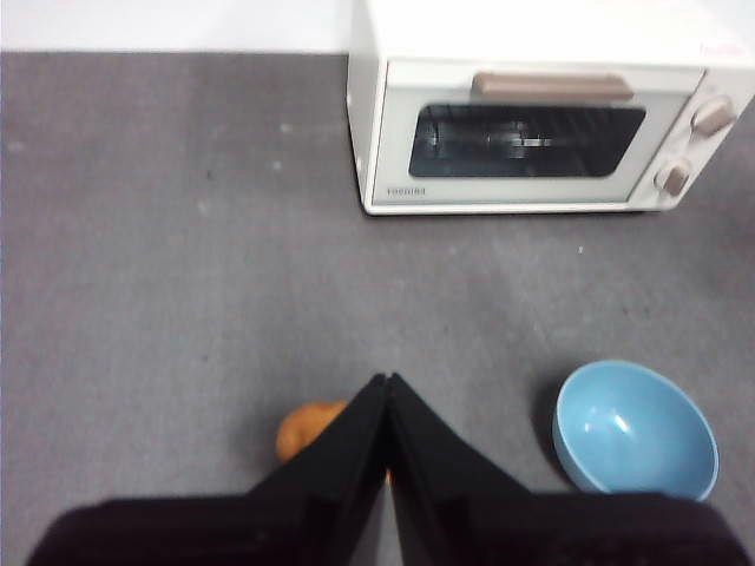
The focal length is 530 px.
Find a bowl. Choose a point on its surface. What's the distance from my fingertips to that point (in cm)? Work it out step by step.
Where the fingertips would meet: pixel (390, 412), depth ≈ 12.3 cm
Bowl: pixel (636, 428), depth ≈ 45.0 cm
Forward = object depth - fingertip depth = 45.0 - 12.3 = 32.7 cm
Right of the fingertips ≈ 20.8 cm
Down from the fingertips ≈ 9.1 cm
Distance = sqrt(forward^2 + right^2 + down^2) = sqrt(32.7^2 + 20.8^2 + 9.1^2) = 39.8 cm
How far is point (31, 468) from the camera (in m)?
0.387
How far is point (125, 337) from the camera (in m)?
0.462
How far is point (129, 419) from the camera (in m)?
0.418
